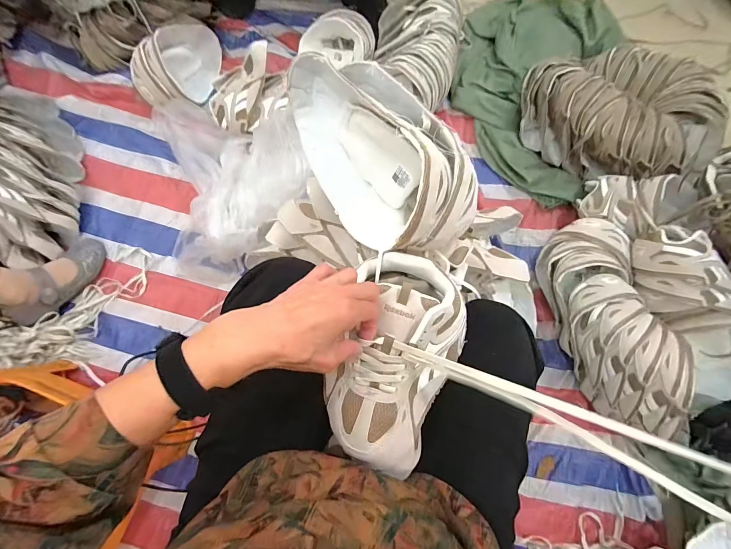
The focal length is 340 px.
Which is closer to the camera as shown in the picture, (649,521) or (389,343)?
(389,343)

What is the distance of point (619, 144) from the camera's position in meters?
0.801

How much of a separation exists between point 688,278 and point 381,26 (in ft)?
3.145

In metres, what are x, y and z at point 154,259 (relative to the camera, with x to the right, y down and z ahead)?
(-0.526, -0.038, 0.861)

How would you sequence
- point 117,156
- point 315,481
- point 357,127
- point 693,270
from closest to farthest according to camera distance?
point 315,481 < point 357,127 < point 693,270 < point 117,156

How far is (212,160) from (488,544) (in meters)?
0.896

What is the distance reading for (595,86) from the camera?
0.810 m

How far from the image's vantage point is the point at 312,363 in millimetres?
296

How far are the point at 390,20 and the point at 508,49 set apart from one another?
1.175 feet

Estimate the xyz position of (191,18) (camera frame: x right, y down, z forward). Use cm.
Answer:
(-49.3, -72.4, 97.9)

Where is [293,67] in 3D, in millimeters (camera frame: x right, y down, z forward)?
(-84, -239, 399)

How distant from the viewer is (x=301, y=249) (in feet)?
1.740

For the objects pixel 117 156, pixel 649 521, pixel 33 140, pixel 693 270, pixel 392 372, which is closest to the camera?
pixel 392 372

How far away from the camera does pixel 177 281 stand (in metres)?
0.848

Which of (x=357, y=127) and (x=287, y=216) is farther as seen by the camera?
(x=287, y=216)

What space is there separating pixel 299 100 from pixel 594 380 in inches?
30.30

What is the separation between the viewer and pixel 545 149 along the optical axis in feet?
2.989

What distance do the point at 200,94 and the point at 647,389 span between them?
130.6cm

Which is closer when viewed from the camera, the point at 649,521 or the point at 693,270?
the point at 693,270

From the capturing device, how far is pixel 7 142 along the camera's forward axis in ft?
2.589

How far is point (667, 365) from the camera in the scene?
25.16 inches

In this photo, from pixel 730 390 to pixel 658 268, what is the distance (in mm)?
369

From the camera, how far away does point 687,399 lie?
64.5 centimetres
